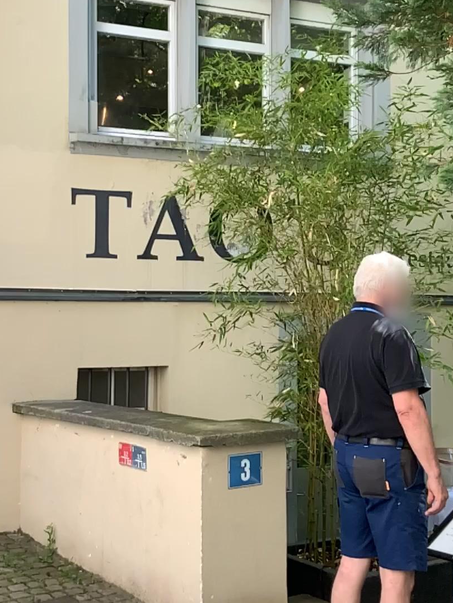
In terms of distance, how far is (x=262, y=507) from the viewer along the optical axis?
4.44 metres

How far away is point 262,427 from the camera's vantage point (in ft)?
14.8

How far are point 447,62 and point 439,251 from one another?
2724 mm

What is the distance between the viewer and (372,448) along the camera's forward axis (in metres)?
3.46

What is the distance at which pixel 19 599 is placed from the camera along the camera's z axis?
459cm

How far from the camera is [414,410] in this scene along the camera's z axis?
338 centimetres

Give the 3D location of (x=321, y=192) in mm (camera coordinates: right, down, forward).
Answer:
(513, -587, 4841)

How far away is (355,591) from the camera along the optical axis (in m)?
3.64

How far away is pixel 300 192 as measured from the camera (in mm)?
4920

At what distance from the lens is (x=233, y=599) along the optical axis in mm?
4327

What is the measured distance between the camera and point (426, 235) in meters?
4.95

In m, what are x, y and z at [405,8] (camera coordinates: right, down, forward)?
(0.46, -0.75, 2.30)

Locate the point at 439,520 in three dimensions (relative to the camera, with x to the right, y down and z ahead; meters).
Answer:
(0.83, 0.85, 3.54)
